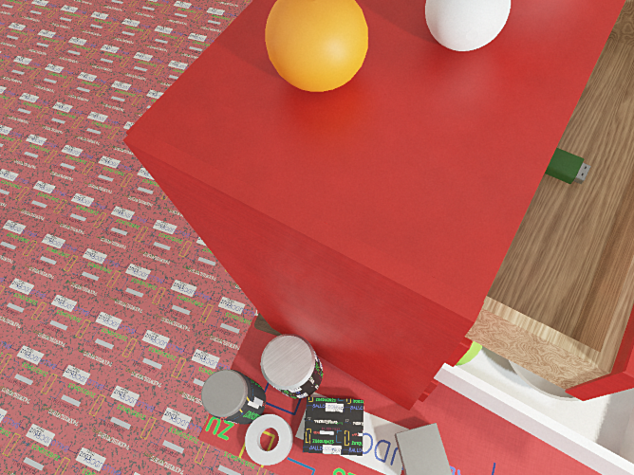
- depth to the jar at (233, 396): 0.587 metres.
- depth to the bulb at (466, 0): 0.266 metres.
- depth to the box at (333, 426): 0.642 metres.
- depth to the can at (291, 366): 0.605 metres.
